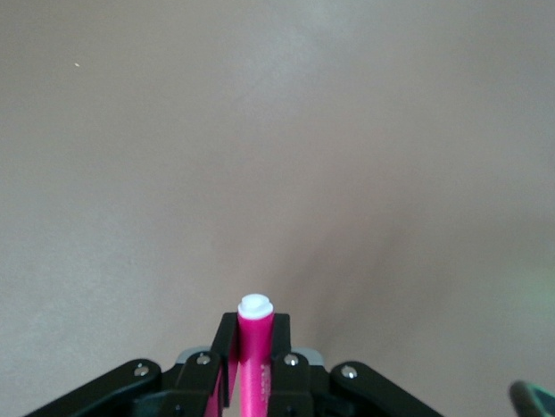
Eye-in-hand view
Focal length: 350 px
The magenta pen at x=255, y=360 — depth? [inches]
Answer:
5.6 in
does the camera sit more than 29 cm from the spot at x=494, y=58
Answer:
yes
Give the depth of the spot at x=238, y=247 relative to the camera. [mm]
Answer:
360 mm
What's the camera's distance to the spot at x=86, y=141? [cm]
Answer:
35.0 cm
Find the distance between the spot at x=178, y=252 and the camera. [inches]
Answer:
13.6 in
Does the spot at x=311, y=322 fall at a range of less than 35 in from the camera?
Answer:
yes
